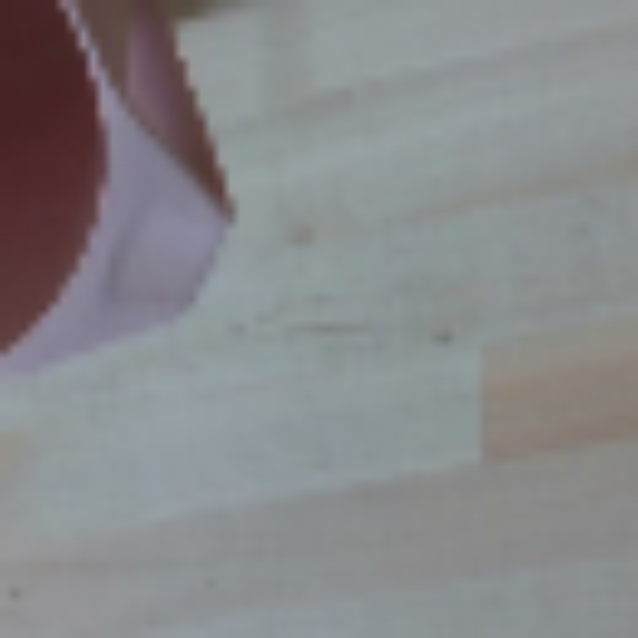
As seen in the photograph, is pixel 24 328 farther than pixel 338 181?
No

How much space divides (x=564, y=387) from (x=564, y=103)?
0.247ft

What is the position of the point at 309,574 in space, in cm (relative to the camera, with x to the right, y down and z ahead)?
(-0.4, 6.6, 42.4)

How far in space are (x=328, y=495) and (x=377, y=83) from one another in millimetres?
112

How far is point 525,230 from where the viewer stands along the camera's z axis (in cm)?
37.7

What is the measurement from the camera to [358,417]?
40.0cm

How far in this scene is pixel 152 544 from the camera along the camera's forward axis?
16.29 inches

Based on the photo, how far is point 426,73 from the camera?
0.35 m

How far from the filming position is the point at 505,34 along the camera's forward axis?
1.153 feet

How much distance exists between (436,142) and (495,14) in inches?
1.30

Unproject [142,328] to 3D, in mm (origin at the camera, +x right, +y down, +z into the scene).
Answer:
(-42, 2, 284)

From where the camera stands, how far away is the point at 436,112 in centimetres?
36.0

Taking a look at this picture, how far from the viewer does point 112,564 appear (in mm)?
416

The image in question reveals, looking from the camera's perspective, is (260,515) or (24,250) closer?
(24,250)

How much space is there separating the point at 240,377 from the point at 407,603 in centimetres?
9.1

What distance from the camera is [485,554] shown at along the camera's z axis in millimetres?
425

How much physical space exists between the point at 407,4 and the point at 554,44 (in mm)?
44

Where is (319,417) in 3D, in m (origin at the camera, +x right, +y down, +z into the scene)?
(0.000, 0.024, 0.399)

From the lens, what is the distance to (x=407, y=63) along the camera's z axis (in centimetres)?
35.3

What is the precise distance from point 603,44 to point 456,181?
0.167 feet

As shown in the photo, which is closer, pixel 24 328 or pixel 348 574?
pixel 24 328
